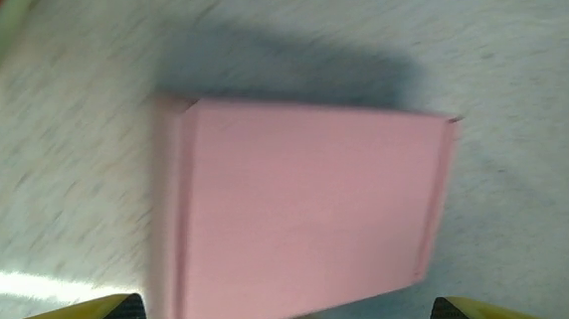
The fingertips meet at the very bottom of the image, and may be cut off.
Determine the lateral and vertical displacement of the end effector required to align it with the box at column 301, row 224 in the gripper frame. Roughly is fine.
Right: 1 cm; down: 3 cm.

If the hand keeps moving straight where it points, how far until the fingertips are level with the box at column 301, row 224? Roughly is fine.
8 cm.

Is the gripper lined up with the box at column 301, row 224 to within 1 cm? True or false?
False.

